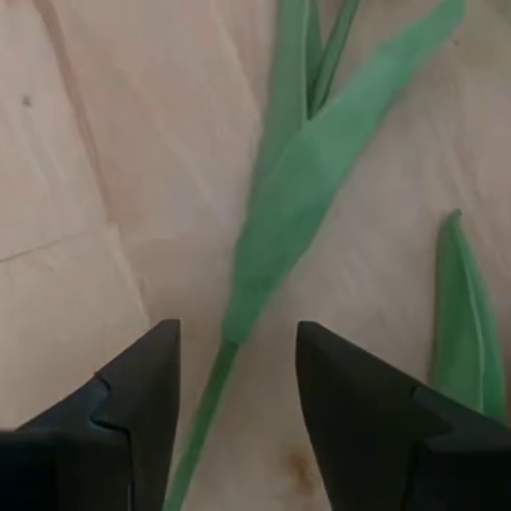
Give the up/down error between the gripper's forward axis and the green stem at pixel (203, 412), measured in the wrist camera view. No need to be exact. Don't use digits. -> Two centimetres down.
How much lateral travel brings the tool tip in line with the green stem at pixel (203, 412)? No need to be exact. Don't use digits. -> One centimetre left.
